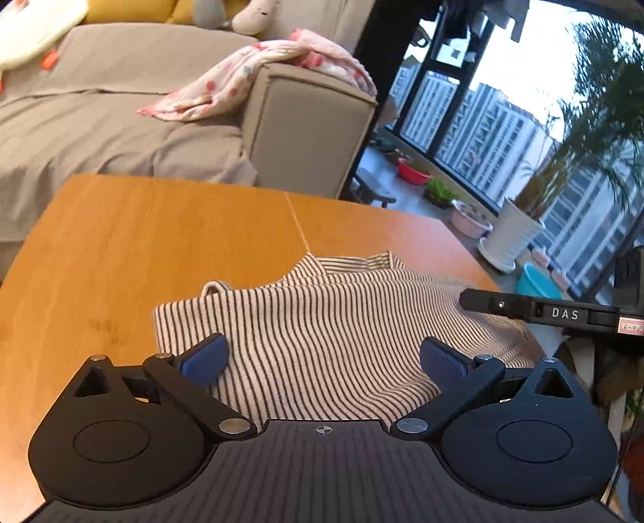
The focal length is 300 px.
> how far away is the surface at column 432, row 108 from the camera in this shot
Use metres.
Around 2.635 metres.
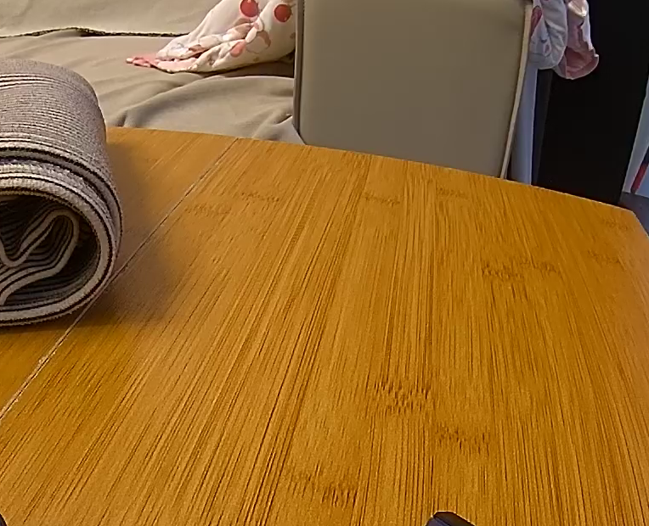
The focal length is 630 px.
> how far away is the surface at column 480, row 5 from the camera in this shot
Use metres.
Around 0.584 metres.
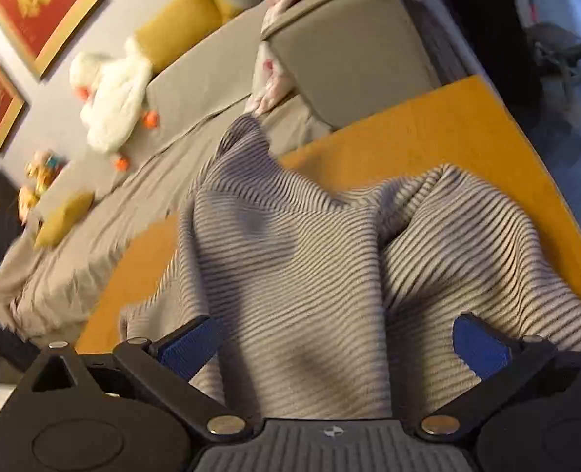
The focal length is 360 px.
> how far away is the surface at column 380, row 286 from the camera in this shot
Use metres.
Around 0.153 metres.
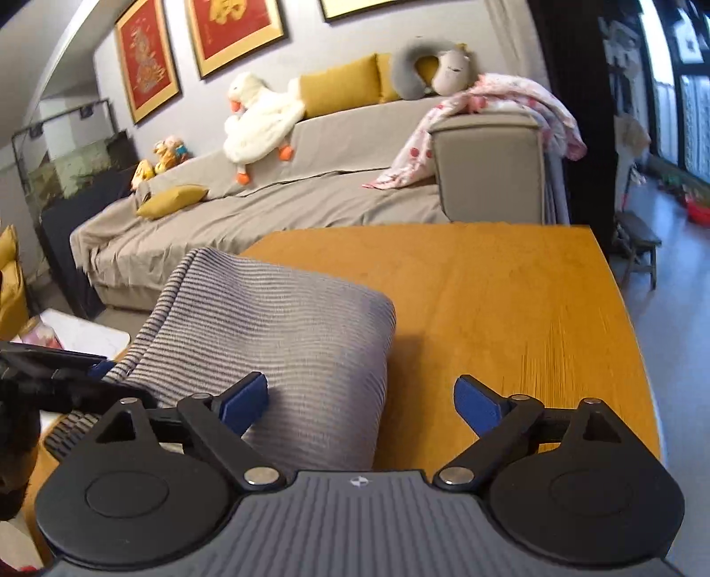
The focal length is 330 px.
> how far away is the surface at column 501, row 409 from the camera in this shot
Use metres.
Around 0.088 metres.
